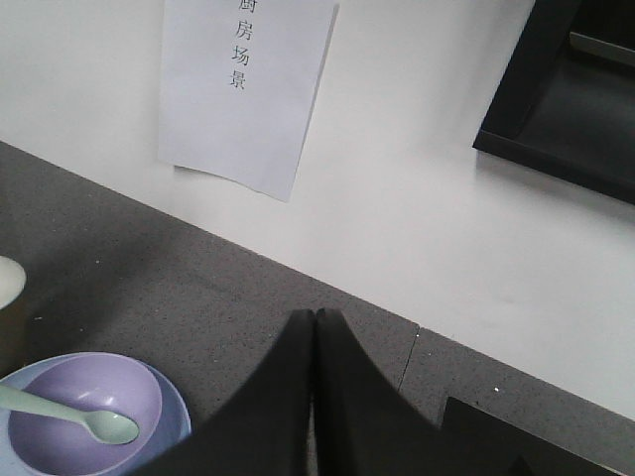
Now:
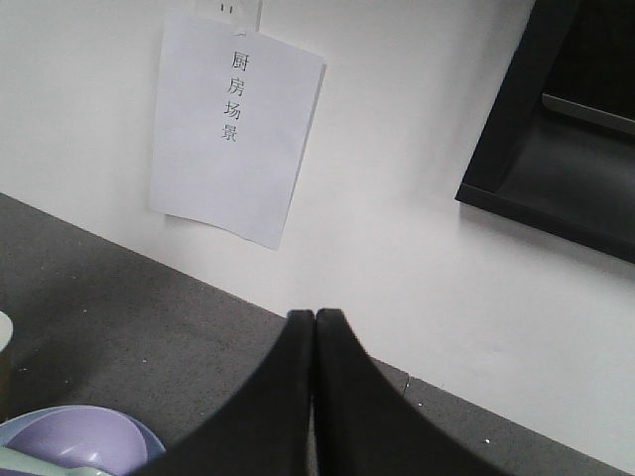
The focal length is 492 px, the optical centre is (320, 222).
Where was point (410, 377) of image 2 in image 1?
[420, 327]
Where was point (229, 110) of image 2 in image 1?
[237, 55]
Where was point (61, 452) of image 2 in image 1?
[77, 396]
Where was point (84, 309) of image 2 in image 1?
[97, 260]
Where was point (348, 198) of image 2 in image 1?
[361, 148]
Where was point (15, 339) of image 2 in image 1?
[28, 289]
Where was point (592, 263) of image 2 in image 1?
[612, 213]
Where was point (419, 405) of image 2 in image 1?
[429, 354]
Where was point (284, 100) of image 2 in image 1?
[294, 44]
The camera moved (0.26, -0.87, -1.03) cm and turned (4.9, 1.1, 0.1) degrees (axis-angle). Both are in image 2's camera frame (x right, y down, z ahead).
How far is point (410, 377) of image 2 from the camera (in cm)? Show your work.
Match in image 1: (420, 327)
Lens distortion: small
Corrected for the turn = (420, 327) rotated by (-4.9, -1.1, -0.1) degrees = (413, 371)
Disparity in y = 371 - 377 = -6 px, too small to triangulate
Estimated depth ≈ 70.1 cm
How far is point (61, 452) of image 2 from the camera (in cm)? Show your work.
Match in image 1: (77, 396)
Lens distortion: small
Corrected for the turn = (77, 396) rotated by (-4.9, -1.1, -0.1) degrees = (57, 447)
Disparity in y = 447 - 452 = -5 px, too small to triangulate
Estimated depth ≈ 49.9 cm
